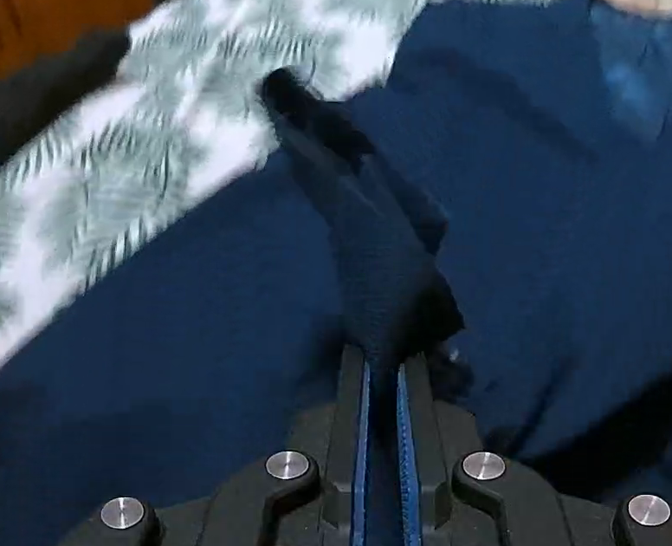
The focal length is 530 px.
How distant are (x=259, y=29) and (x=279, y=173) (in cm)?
30.6

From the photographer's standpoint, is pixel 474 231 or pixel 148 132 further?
pixel 148 132

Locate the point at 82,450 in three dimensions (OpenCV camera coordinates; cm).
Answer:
(-12.1, 8.6, 22.4)

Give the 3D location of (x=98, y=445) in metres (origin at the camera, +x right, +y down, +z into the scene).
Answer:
(-0.112, 0.083, 0.225)

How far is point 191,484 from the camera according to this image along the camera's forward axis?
20.8 cm

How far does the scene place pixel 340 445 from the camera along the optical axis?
0.291 feet

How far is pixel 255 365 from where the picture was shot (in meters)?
0.244

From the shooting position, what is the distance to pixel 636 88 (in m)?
0.362

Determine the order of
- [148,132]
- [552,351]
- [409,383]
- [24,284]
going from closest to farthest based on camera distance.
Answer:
[409,383], [552,351], [24,284], [148,132]

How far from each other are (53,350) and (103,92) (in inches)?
13.45

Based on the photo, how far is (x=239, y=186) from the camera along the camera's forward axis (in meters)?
0.335

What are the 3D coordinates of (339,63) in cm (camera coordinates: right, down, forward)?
(0.2, -19.5, 47.2)

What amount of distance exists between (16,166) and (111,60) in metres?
0.153

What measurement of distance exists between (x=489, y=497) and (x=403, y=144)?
28.4 centimetres

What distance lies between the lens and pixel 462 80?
36.5cm

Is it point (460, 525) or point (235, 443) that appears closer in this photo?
point (460, 525)

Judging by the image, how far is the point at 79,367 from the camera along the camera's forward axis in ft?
0.840

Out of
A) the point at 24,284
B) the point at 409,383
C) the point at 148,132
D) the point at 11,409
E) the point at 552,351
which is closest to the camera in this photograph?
the point at 409,383

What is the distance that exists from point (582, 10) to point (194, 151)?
15.45 inches

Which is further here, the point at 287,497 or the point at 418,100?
the point at 418,100

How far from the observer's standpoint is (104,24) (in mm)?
1114

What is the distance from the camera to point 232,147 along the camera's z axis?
0.406 metres

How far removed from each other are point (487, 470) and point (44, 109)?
0.528 metres
